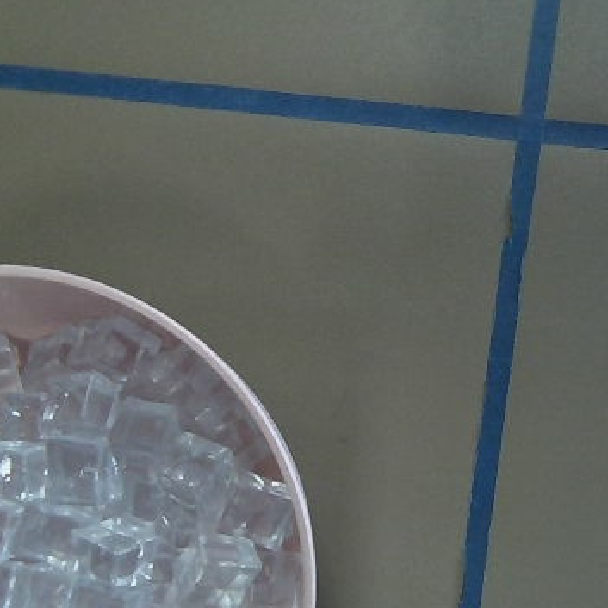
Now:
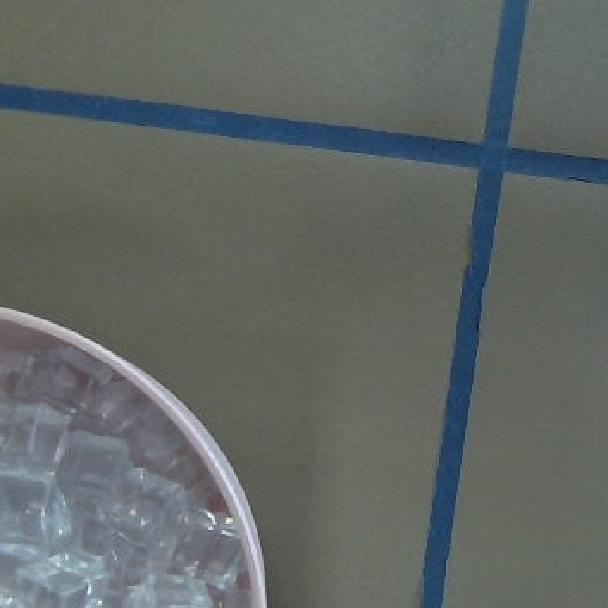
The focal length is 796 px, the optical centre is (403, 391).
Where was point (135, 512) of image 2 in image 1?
[184, 476]
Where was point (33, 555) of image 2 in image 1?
[87, 518]
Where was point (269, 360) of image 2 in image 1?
[311, 333]
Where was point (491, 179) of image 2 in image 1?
[529, 152]
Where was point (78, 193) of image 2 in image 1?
[125, 173]
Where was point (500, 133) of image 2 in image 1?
[537, 105]
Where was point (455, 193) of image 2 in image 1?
[493, 166]
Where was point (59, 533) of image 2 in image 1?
[111, 497]
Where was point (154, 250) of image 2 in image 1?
[199, 227]
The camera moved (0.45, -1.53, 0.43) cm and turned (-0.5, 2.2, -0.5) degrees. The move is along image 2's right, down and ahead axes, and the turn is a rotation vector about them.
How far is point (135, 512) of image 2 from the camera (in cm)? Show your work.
Match in image 1: (184, 476)
Lens distortion: small
Corrected for the turn = (184, 476) rotated by (0.5, -2.2, 0.5) degrees = (150, 468)
Disparity in y = 468 - 512 = -44 px
Pixels from centre = 468 - 391 = 77 px
Depth = (focal length * move down - pixels from centre * move ahead) / disparity = (796 * (-1.53) - 77 * 0.43) / (-44) = (-1217.88 - 33.11) / (-44) = -1250.99 / (-44) = 28.4 cm
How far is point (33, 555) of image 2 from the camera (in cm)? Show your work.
Match in image 1: (87, 518)
Lens distortion: small
Corrected for the turn = (87, 518) rotated by (0.5, -2.2, 0.5) degrees = (50, 510)
Disparity in y = 510 - 555 = -45 px
Pixels from centre = 510 - 391 = 119 px
Depth = (focal length * move down - pixels from centre * move ahead) / disparity = (796 * (-1.53) - 119 * 0.43) / (-45) = (-1217.88 - 51.17) / (-45) = -1269.05 / (-45) = 28.2 cm
